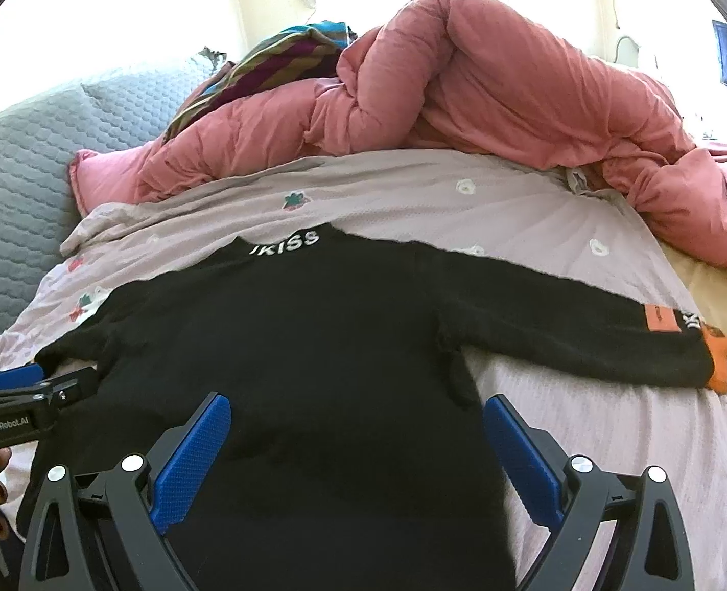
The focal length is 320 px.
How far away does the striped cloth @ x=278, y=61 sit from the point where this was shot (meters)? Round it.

0.53

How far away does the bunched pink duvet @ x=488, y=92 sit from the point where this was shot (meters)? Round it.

0.44

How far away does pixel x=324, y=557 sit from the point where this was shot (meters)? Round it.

0.13

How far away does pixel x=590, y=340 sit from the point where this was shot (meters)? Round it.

0.22

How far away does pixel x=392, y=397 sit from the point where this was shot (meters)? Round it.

0.22

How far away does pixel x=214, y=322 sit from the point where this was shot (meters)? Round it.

0.30

